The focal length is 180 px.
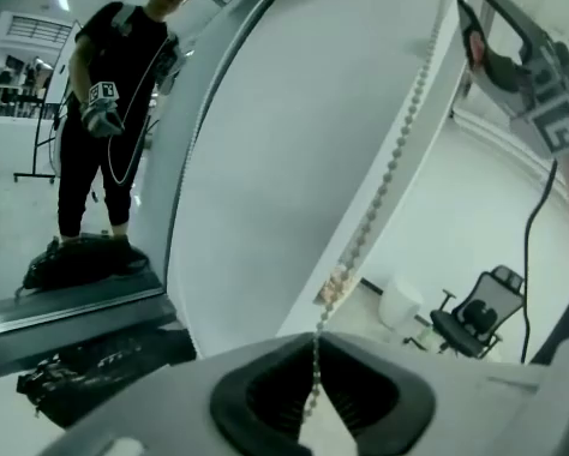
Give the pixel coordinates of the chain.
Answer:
(397, 156)

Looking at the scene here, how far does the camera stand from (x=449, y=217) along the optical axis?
67.93 inches

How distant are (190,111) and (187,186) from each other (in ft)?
0.653

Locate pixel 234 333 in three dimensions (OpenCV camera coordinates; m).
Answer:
(-0.094, 0.187, 0.293)

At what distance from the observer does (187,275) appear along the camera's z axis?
378 millimetres

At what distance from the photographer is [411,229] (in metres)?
1.996

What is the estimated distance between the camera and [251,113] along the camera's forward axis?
261 mm

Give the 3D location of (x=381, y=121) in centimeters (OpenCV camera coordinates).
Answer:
(9.8, -11.4, 16.0)

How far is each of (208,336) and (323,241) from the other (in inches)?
13.47

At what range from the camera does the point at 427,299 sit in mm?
1899

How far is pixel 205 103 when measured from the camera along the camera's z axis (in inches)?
13.74

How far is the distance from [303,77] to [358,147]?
0.447 feet

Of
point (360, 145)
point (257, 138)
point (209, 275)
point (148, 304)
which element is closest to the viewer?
point (360, 145)

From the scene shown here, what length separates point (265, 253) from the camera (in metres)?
0.245

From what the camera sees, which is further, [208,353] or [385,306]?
[385,306]

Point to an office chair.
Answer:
(475, 318)

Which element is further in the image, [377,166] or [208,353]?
[208,353]

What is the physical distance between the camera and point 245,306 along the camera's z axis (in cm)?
27.2

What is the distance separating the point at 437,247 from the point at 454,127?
1.628 meters
